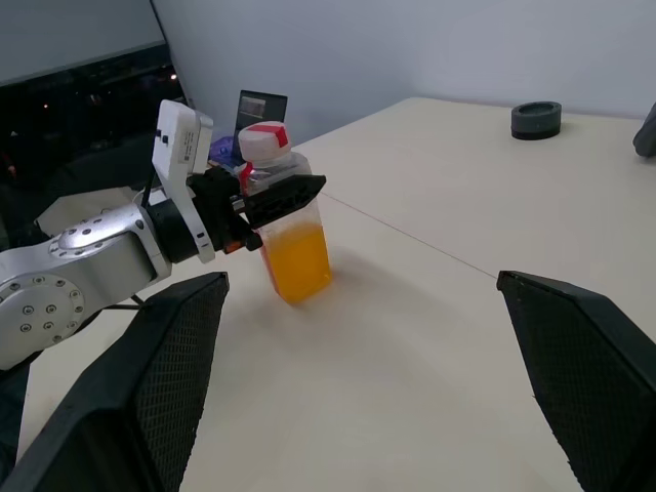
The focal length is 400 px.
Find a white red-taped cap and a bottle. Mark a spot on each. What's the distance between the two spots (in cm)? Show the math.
White red-taped cap: pixel (262, 140), depth ~ 29.1 cm
Bottle: pixel (294, 253), depth ~ 35.9 cm
Offset across the image ~ 8.5 cm
Depth offset = 35.9 - 29.1 = 6.8 cm
Distance = sqrt(offset across the image**2 + depth offset**2) = sqrt(8.5**2 + 6.8**2) = 10.9 cm
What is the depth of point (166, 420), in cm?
6.5
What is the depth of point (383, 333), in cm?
32.9
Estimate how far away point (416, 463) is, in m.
0.232
